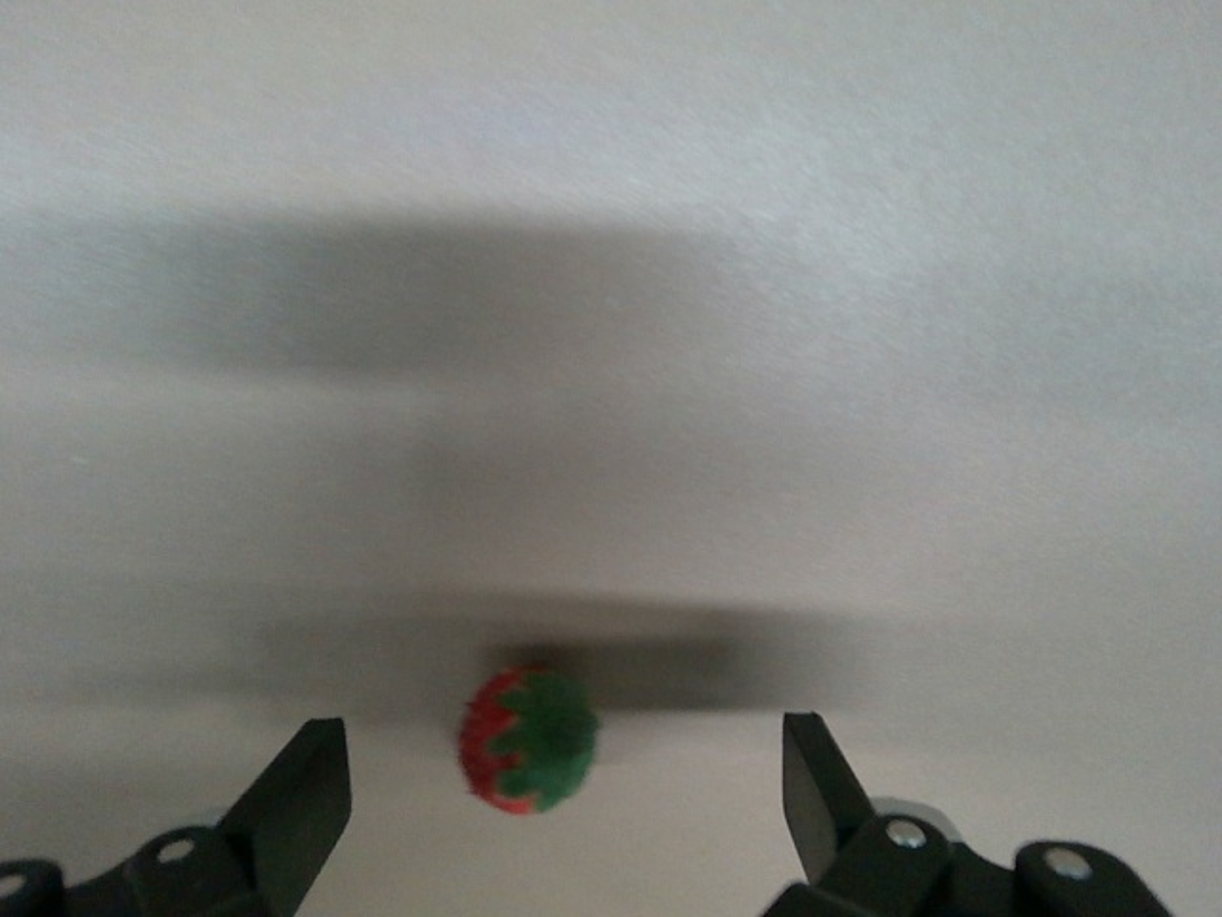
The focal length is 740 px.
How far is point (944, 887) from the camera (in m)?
0.095
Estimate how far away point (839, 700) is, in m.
0.180
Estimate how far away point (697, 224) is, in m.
0.150
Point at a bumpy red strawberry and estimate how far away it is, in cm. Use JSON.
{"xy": [527, 726], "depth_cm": 16.0}
